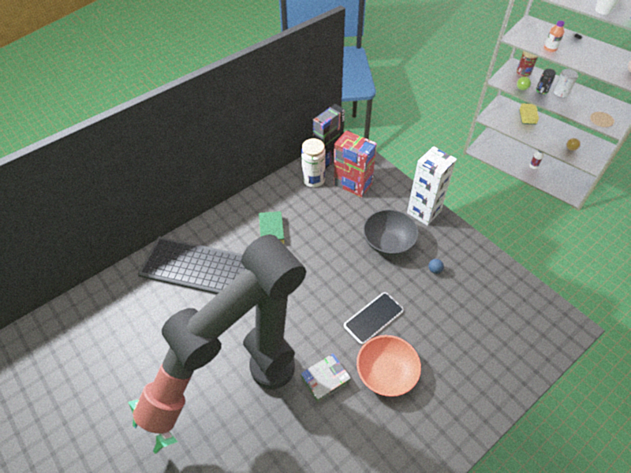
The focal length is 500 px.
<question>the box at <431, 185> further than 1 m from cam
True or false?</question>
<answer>true</answer>
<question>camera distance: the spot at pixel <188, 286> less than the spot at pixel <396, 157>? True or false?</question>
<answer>true</answer>
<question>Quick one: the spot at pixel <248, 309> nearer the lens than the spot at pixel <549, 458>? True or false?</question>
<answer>true</answer>
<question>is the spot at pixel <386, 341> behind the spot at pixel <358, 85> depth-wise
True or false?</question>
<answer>false</answer>
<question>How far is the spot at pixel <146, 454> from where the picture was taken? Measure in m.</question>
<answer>I'd say 1.08 m.</answer>
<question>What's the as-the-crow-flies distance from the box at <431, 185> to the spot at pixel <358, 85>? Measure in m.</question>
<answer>Approximately 1.29 m.</answer>
